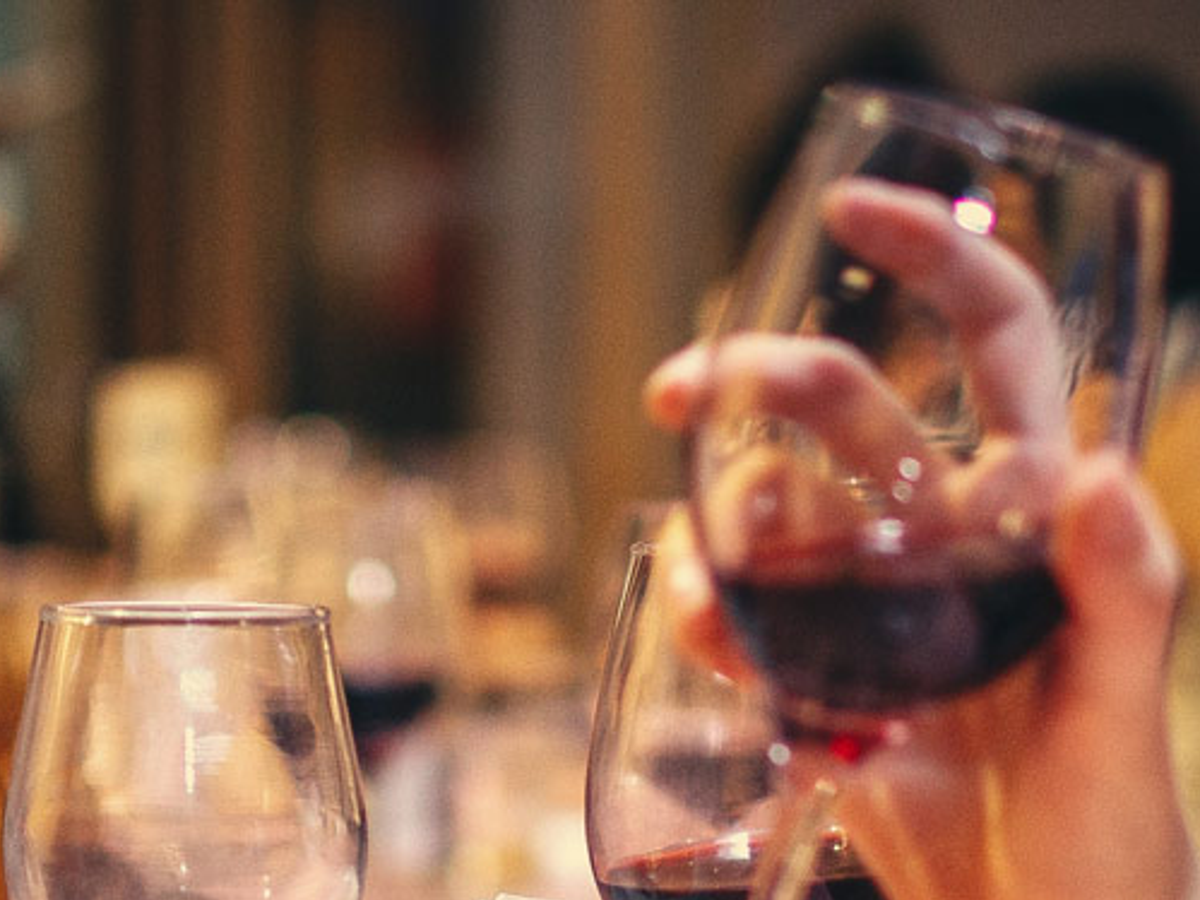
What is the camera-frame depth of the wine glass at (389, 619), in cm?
136.0
